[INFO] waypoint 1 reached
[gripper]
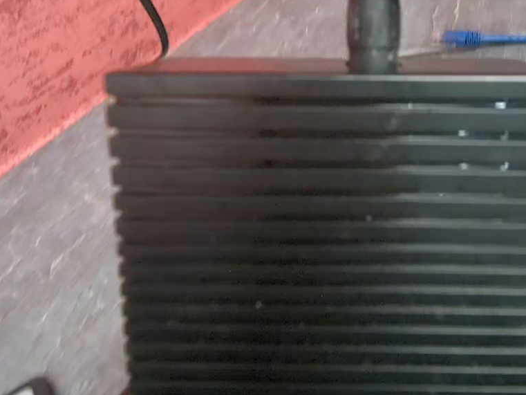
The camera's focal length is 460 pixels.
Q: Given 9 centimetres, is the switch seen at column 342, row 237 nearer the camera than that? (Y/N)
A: Y.
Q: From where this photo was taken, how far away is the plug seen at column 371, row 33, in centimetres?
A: 6.8
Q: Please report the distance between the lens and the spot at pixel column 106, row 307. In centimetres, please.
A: 37.0
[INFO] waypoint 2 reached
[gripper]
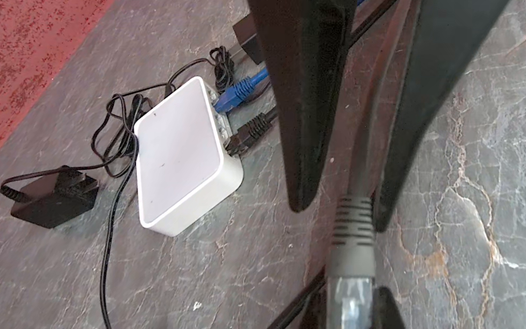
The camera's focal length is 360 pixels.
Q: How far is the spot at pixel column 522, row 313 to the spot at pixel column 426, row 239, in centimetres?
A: 4.9
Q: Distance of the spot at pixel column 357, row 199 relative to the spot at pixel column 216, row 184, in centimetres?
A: 16.1
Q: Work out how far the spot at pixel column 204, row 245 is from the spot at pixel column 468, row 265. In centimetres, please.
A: 16.7
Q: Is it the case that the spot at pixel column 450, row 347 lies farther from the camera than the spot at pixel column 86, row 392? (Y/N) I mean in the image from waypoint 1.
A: N.
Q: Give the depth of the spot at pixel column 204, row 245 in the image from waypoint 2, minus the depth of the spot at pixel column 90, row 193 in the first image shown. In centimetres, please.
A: -19.2
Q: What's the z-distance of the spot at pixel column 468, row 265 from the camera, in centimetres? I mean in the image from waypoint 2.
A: 15.8
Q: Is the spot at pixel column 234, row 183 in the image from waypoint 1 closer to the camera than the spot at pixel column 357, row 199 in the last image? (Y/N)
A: Y.
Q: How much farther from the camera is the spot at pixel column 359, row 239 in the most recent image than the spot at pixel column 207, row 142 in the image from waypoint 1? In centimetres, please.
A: 3.1
